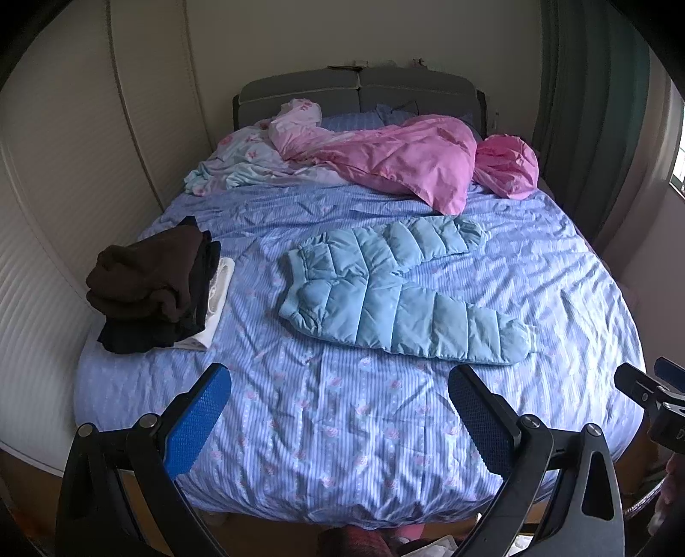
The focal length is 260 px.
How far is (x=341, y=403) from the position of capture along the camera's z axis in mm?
399

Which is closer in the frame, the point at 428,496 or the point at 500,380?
the point at 428,496

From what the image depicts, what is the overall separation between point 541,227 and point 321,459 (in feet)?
2.906

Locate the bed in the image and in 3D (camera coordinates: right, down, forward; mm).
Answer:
[343, 429], at (6, 221, 377)

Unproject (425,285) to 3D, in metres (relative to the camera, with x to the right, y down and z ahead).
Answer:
(0.185, -0.011, 0.540)

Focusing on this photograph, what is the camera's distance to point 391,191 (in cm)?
73.2

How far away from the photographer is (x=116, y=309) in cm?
34.8

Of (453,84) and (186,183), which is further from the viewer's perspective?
(453,84)

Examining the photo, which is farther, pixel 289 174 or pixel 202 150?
pixel 202 150

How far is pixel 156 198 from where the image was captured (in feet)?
4.648

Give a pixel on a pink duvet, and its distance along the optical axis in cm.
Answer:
(407, 159), 69.0 cm

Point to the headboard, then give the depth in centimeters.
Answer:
[355,92], 143.7 centimeters

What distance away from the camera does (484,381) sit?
39.7cm

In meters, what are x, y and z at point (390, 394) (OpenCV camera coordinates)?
(0.084, 0.172, 0.404)

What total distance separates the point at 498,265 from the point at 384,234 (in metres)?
0.302

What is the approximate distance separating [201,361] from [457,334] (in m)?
0.496

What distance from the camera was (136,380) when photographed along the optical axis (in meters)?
0.434

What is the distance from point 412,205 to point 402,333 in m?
0.405

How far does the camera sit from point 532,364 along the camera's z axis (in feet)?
1.328

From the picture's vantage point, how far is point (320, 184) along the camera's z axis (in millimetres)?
792
